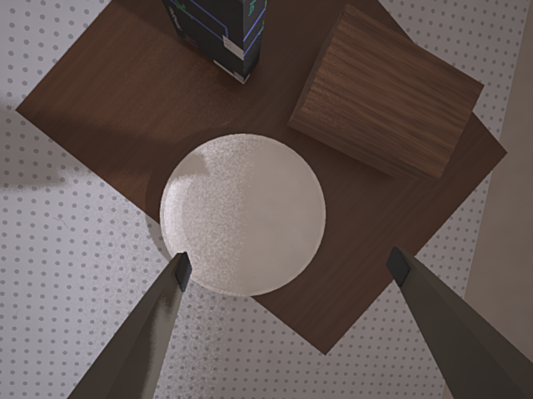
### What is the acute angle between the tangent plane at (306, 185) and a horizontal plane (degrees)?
around 26°

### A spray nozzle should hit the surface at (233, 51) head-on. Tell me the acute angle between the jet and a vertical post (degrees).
around 90°

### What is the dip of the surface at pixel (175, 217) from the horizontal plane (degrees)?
around 25°

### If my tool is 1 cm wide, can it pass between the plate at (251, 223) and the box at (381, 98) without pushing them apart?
yes

